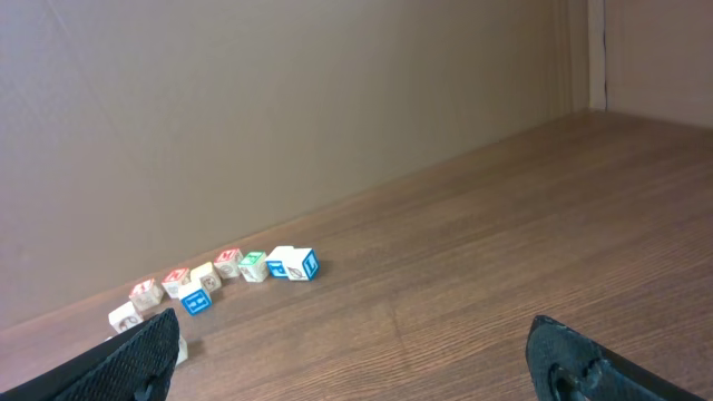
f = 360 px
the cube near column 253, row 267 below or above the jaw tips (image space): above
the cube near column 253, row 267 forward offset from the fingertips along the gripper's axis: 0.33 metres
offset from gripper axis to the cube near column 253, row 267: left: 0.14 metres, then down: 0.21 metres
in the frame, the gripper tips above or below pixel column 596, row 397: above
